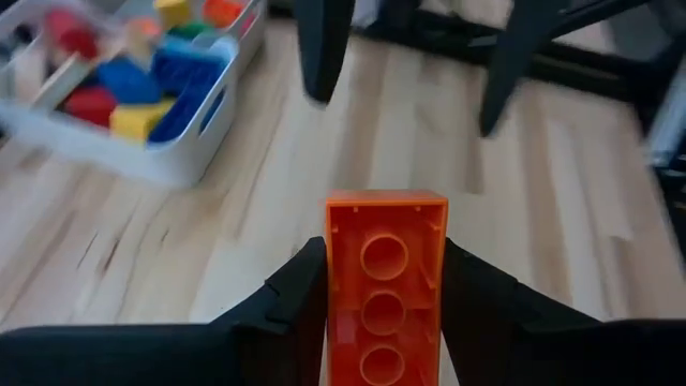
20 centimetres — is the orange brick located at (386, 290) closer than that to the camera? Yes.
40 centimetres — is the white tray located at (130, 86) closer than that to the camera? Yes.
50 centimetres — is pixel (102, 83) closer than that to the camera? Yes.
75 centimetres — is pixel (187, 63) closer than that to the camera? Yes.
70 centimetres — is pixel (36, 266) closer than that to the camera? Yes.
